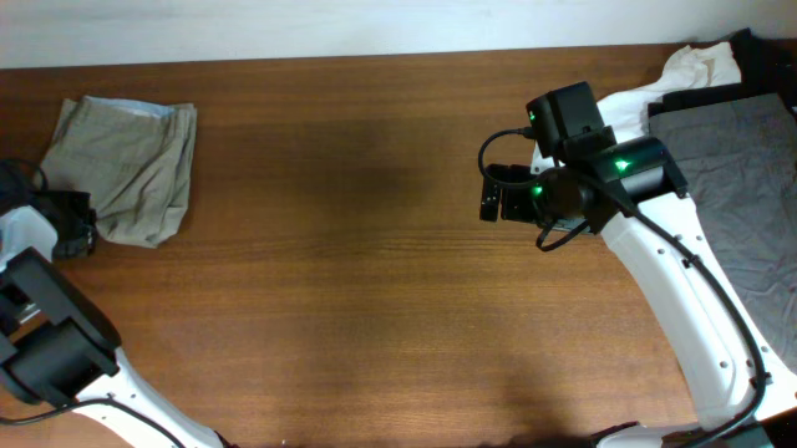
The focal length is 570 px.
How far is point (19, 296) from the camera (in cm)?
54.8
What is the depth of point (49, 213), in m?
0.716
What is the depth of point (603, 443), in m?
0.666
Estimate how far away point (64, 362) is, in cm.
52.9
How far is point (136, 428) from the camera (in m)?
0.595
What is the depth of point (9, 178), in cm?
75.0
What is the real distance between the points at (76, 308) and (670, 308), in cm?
52.3
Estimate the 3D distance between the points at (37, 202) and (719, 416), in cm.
76.5
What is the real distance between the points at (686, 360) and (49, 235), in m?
0.690
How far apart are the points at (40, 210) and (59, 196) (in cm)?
18.1
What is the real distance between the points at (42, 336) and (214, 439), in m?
0.246
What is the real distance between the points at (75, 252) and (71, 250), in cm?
0.6
